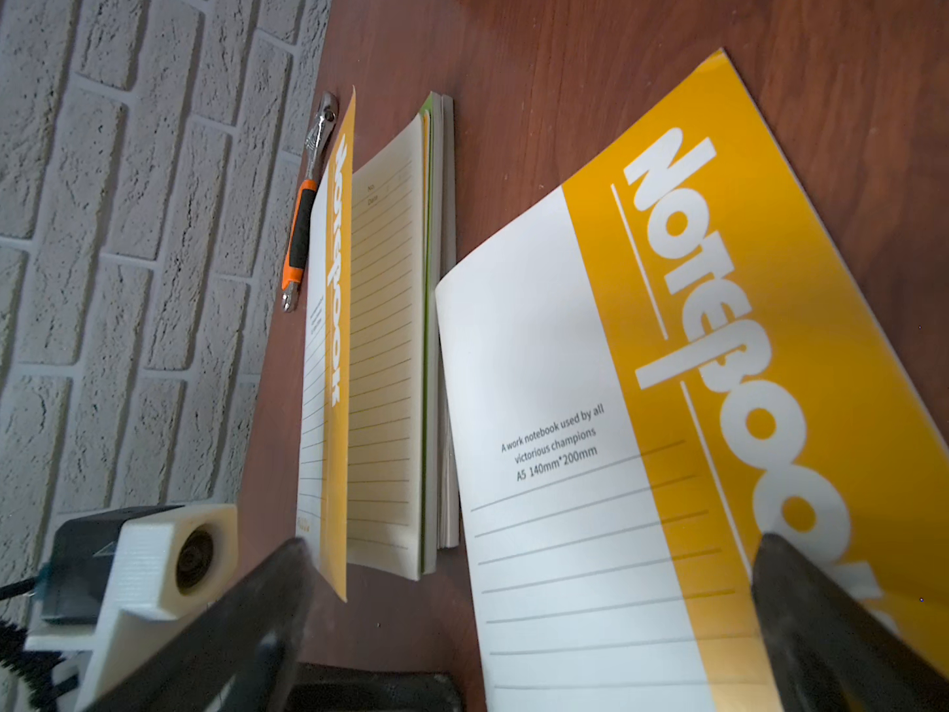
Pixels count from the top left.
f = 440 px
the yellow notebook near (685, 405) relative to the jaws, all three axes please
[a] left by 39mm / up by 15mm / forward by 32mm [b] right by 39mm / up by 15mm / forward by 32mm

[b]

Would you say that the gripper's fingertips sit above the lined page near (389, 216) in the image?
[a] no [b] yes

[a]

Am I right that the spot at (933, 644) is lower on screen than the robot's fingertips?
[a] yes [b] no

[a]

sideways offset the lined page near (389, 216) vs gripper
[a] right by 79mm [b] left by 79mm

[b]

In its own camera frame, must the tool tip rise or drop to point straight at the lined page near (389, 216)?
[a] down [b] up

[b]

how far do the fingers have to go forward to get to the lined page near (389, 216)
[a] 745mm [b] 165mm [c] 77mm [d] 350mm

[b]

